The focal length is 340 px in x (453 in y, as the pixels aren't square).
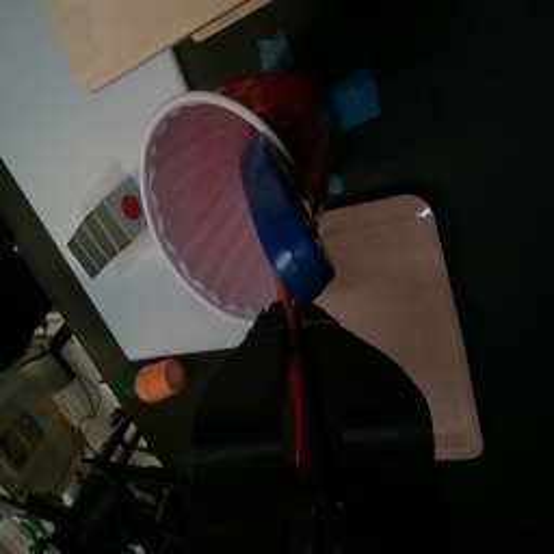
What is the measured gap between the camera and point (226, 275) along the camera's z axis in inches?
8.60

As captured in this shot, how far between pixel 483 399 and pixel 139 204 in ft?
1.19

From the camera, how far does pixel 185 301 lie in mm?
396

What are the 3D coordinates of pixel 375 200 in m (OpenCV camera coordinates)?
(0.073, -0.044, 0.258)

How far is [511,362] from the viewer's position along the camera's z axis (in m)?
0.28

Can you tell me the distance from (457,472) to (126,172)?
1.384 feet

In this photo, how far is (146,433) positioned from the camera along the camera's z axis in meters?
0.61

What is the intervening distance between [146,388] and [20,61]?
307 mm

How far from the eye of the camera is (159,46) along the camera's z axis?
0.490 ft

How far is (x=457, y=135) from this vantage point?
0.22 metres

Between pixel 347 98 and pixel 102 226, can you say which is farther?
pixel 102 226

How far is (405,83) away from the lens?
0.710ft

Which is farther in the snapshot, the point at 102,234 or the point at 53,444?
the point at 53,444

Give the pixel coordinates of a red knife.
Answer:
(299, 405)

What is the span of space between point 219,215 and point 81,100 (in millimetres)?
194

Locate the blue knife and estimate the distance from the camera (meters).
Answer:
[288,221], 0.111 meters

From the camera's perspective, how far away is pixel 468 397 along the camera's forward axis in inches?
12.08

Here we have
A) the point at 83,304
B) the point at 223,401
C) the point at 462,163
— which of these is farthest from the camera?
the point at 83,304

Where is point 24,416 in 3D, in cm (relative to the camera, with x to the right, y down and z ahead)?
(-153.1, 62.6, 201.6)
